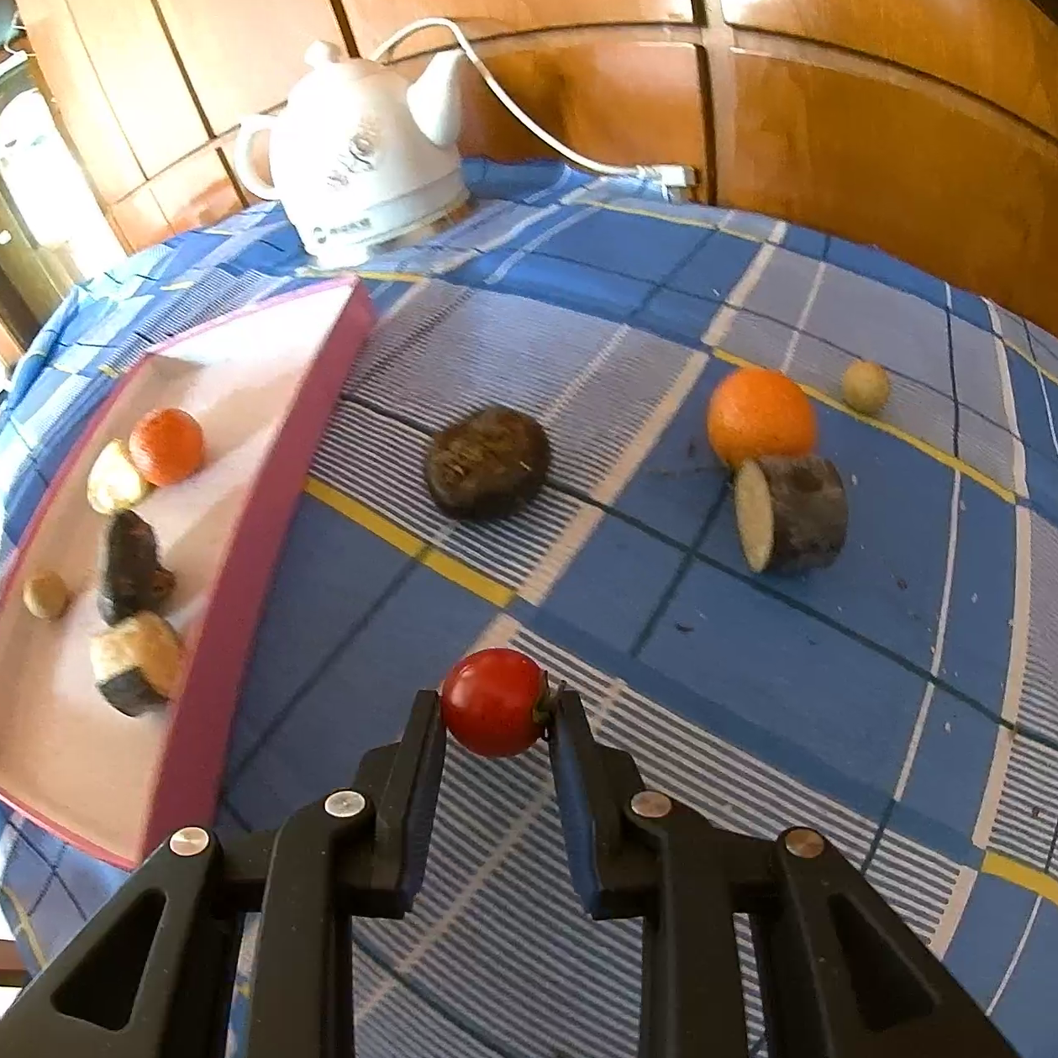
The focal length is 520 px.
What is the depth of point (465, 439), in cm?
17.1
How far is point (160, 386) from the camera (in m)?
0.301
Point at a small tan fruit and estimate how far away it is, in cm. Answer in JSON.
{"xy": [864, 381], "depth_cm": 16.9}
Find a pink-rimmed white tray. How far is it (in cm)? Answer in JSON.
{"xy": [107, 779], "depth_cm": 14.8}
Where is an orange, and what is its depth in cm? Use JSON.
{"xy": [760, 411], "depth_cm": 14.7}
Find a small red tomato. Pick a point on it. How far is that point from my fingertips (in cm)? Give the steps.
Where the fingertips would meet: at (500, 710), depth ~ 12.9 cm
Small red tomato: at (495, 692), depth ~ 11.0 cm
Forward = object depth - fingertip depth = 11.0 - 12.9 = -1.9 cm
Right of the fingertips ~ -0.1 cm
Down from the fingertips ~ -1.0 cm
Straight-line distance = sqrt(forward**2 + right**2 + down**2) = sqrt((-1.9)**2 + (-0.1)**2 + (-1.0)**2) = 2.1 cm
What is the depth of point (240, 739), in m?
0.150
